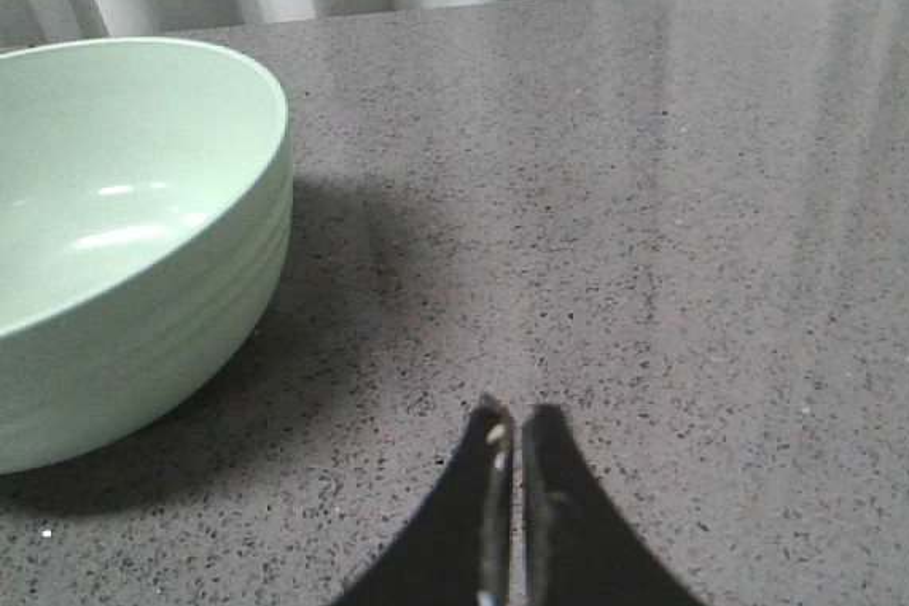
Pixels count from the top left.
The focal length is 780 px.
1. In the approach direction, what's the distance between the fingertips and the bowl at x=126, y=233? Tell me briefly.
24.0 cm or so.
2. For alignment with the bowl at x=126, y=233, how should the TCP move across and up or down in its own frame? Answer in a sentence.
The gripper should go 17.4 cm left and 4.8 cm down.
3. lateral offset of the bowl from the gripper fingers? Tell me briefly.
17.4 cm left, approximately.
